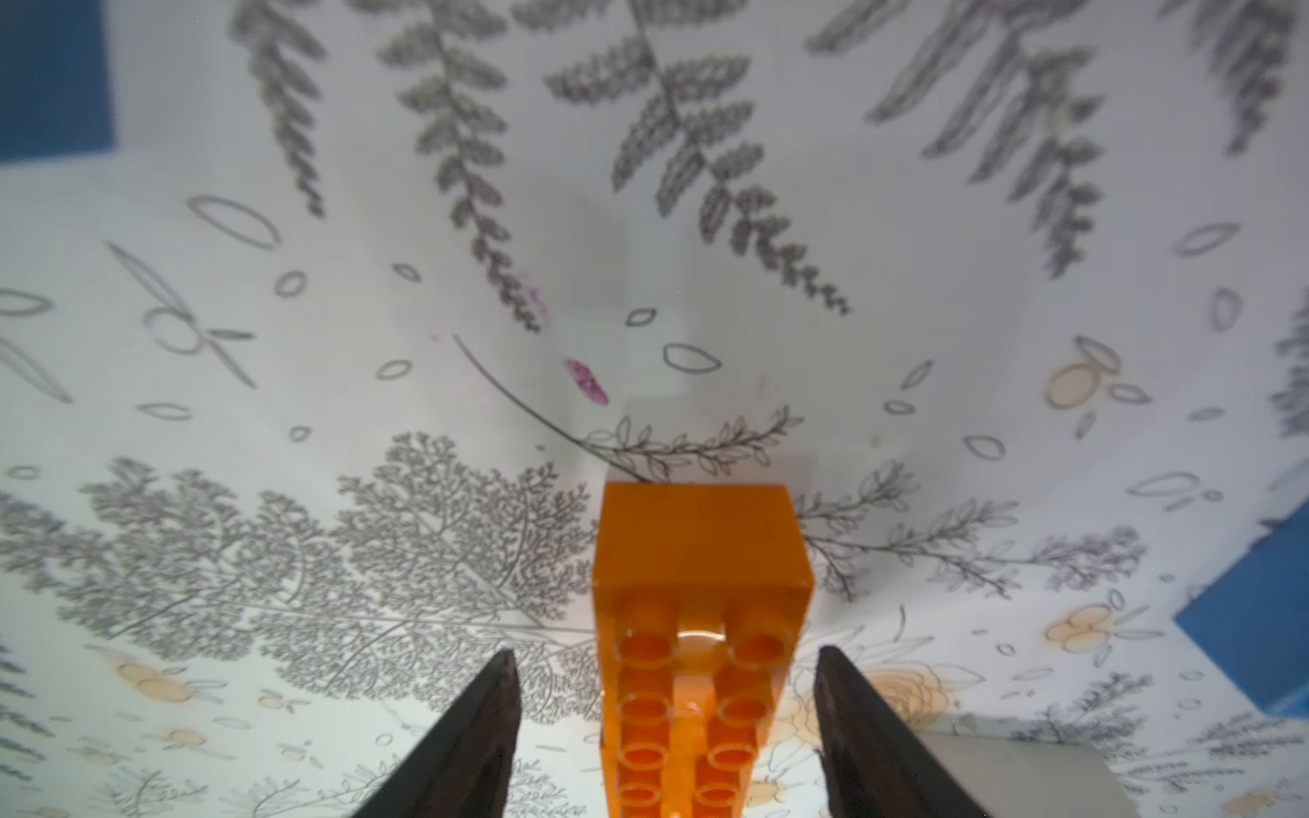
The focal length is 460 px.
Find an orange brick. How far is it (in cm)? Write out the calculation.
Position in the image: (702, 567)
Edges: (596, 649), (795, 649)
Size in the image = 795 − 596 = 199 px
Actual size ≈ 3.0 cm
Distance = focal length × actual size ÷ size in the image = 460 × 3.0 ÷ 199 = 6.9 cm
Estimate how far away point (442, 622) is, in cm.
9.9
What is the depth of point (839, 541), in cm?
8.6
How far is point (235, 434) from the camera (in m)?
0.073
